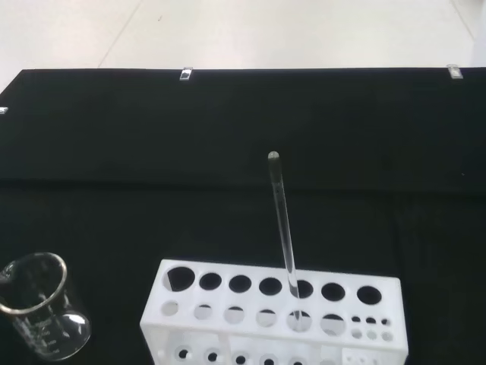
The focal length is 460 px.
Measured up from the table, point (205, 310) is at 8.2 cm.
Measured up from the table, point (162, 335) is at 6.2 cm.
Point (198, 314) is 8.1 cm above the table.
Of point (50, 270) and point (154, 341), point (50, 270) is higher.
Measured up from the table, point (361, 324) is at 8.7 cm.
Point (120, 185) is 0.0 cm above the table.
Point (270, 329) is 8.8 cm above the table.
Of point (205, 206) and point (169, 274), point (205, 206) is lower.
